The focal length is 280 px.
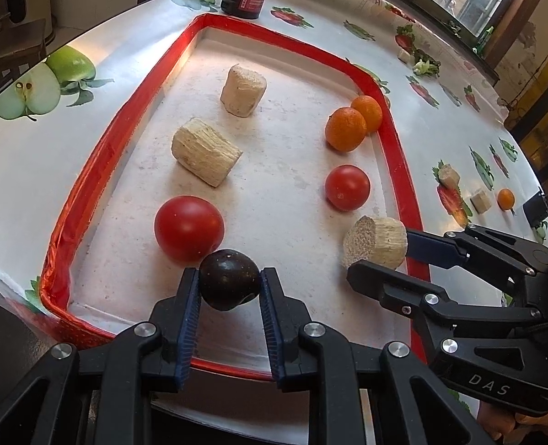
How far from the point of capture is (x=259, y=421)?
0.350 ft

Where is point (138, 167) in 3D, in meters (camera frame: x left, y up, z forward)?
(0.080, 0.032, 0.151)

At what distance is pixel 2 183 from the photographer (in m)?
0.107

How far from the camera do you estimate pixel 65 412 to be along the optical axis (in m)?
0.041

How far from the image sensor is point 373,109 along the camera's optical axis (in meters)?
0.239

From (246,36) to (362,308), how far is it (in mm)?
277

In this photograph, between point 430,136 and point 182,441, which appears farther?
point 430,136

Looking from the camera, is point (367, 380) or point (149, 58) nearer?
point (367, 380)

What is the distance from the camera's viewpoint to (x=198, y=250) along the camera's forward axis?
0.121 metres

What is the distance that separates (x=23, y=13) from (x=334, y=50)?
1810 mm

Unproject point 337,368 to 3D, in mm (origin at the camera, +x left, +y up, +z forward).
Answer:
(-18, -39, 67)

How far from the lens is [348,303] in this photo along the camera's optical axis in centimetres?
16.5

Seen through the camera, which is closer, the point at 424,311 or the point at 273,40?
the point at 424,311

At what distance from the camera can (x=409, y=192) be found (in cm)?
20.2

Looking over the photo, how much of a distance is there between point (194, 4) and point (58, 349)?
39.9 cm

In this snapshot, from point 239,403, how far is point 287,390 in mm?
55

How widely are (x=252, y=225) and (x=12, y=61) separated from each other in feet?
3.220

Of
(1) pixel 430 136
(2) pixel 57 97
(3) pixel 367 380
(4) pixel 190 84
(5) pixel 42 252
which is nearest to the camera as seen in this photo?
(3) pixel 367 380

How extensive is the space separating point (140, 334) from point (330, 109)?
0.828 feet

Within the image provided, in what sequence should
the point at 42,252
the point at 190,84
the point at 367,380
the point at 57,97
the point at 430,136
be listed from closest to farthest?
the point at 367,380 < the point at 42,252 < the point at 57,97 < the point at 190,84 < the point at 430,136

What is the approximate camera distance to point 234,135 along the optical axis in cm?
19.3

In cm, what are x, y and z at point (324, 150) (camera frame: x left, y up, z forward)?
(-4.2, 5.8, 22.2)

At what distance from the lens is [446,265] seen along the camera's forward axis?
0.158 metres
